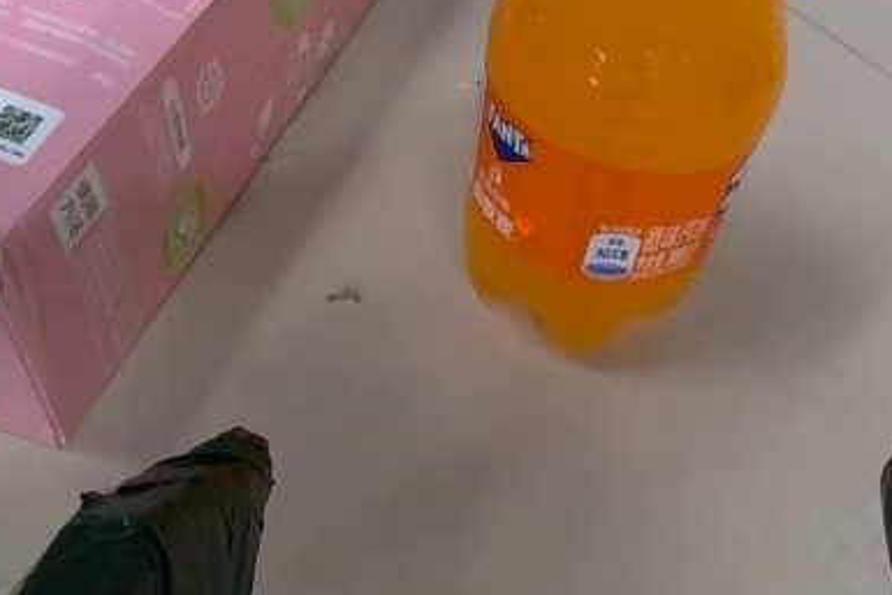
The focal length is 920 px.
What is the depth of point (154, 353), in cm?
19.4
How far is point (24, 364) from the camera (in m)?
0.156
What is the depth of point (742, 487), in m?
0.192
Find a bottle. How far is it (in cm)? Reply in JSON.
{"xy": [645, 96], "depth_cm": 15.7}
